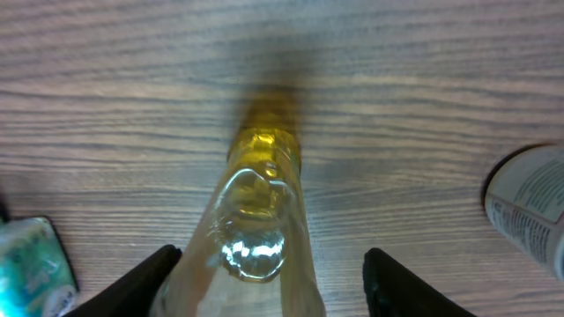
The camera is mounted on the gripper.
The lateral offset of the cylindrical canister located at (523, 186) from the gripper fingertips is 5.5 inches to the right.
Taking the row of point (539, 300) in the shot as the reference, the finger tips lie above it.
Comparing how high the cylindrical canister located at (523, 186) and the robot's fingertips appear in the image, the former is higher.
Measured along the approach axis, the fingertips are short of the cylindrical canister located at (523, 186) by 2.7 inches.
